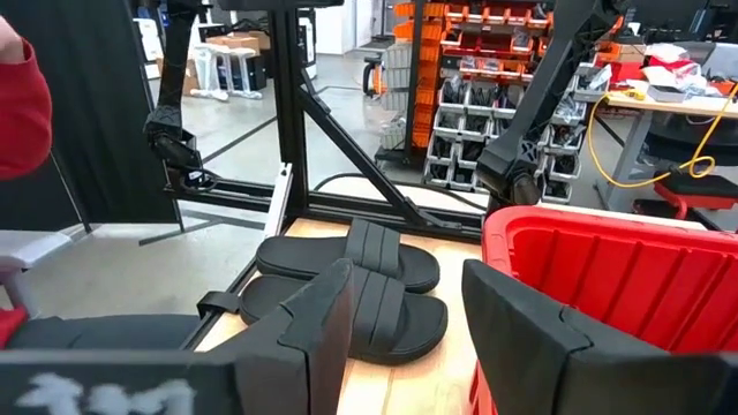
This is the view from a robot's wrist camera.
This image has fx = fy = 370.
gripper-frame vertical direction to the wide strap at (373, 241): Down.
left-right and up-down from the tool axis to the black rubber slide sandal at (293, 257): 0.122 m left, 0.195 m down.
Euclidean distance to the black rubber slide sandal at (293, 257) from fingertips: 0.441 m.
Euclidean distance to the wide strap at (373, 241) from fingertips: 0.413 m.
